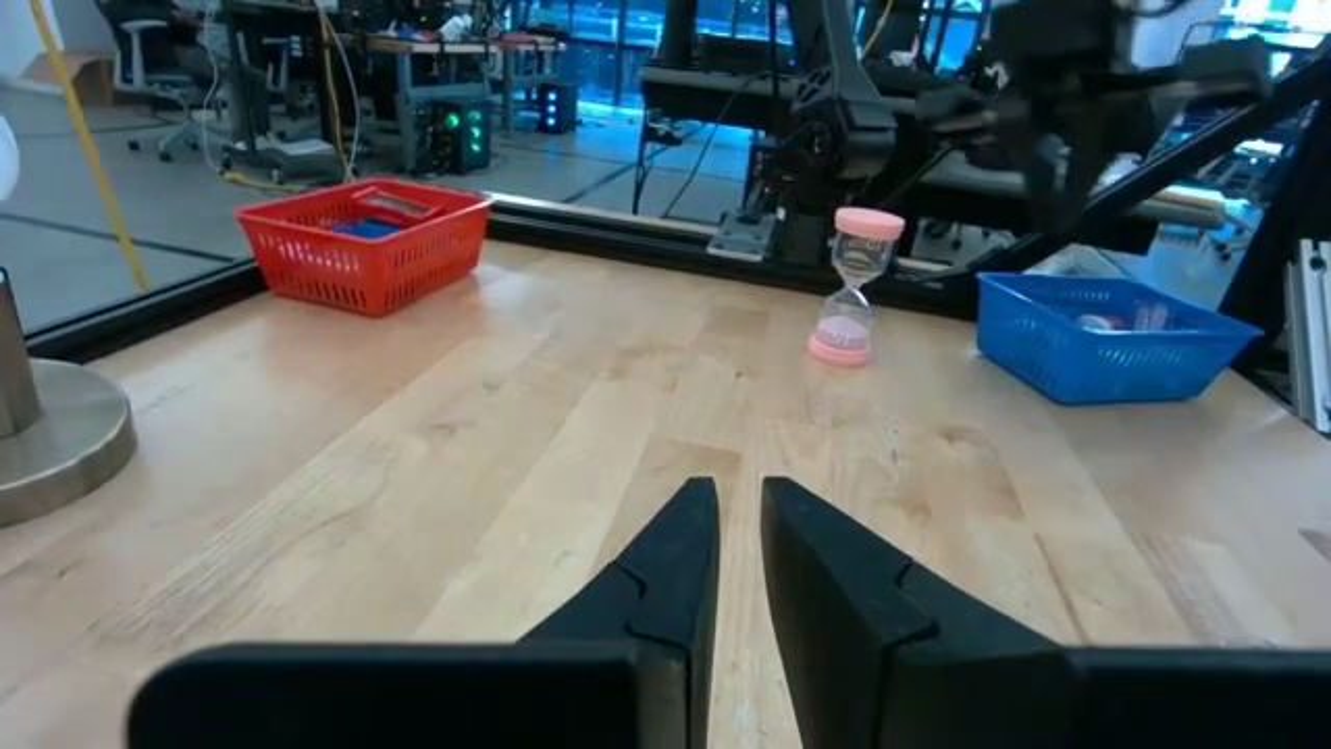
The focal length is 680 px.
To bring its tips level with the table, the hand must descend 4.8 inches.
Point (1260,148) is 6.3 inches above the table.
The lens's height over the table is 7.5 inches.
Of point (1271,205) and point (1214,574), point (1214,574) is lower.
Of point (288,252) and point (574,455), point (288,252) is higher.
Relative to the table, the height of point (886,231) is 3.5 inches.
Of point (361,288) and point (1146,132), point (361,288) is lower.
